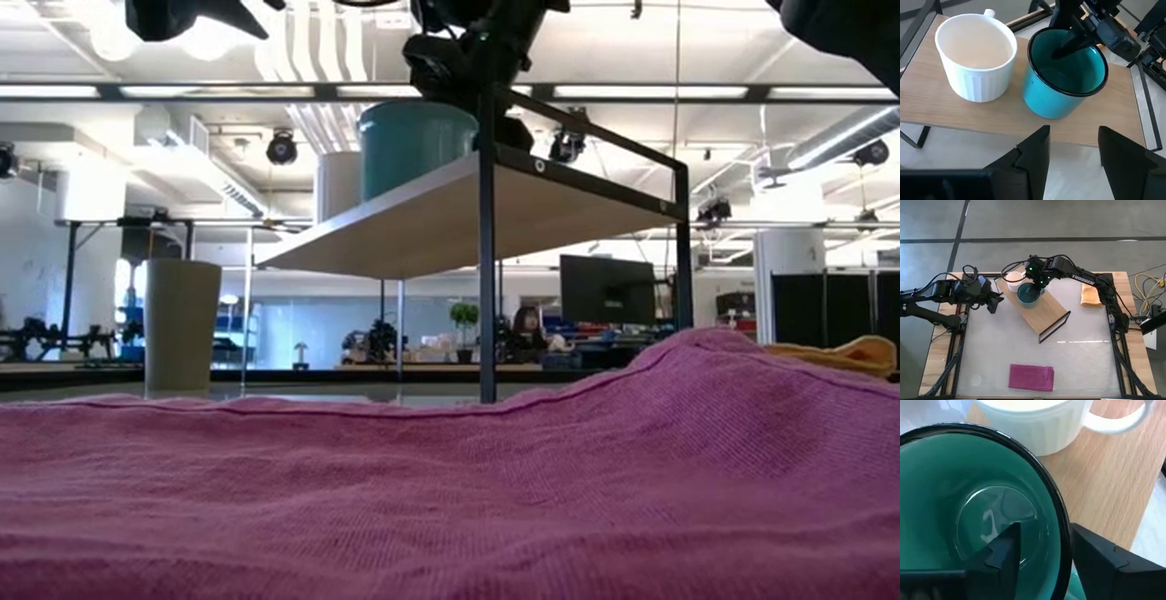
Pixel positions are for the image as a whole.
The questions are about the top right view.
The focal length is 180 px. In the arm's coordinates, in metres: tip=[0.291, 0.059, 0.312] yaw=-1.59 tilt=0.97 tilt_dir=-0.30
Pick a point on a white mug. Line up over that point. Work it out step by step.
White mug: at (978, 55)
Where the gripper would land: (1021, 177)
Gap right in the image ≈ -0.086 m
Gap up in the image ≈ 0.147 m
Image right, in the arm's axes = (cos(yaw), sin(yaw)) = (cos(-1.59), sin(-1.59)) = (-0.019, -1.000)
Image up, in the arm's axes = (-sin(yaw), cos(yaw)) = (1.000, -0.019)
Move = gap right × image right + gap up × image up = -0.086 × (-0.019, -1.000) + 0.147 × (1.000, -0.019) = (0.149, 0.083) m
Target = tip + move = (0.291, 0.059) + (0.149, 0.083) = (0.440, 0.142) m
Length of the move = √(0.149² + 0.083²) = 0.171 m
Already lined up (within 0.02 m)? 0.171 ≥ 0.02, so no
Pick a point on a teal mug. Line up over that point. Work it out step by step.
Teal mug: at (1065, 75)
Where the gripper would land: (1021, 177)
Gap right in the image ≈ 0.050 m
Gap up in the image ≈ 0.158 m
Image right, in the arm's axes = (cos(yaw), sin(yaw)) = (cos(-1.59), sin(-1.59)) = (-0.019, -1.000)
Image up, in the arm's axes = (-sin(yaw), cos(yaw)) = (1.000, -0.019)
Move = gap right × image right + gap up × image up = 0.050 × (-0.019, -1.000) + 0.158 × (1.000, -0.019) = (0.157, -0.053) m
Target = tip + move = (0.291, 0.059) + (0.157, -0.053) = (0.448, 0.006) m
Length of the move = √(0.157² + (-0.053)²) = 0.166 m
Already lined up (within 0.02 m)? 0.166 ≥ 0.02, so no
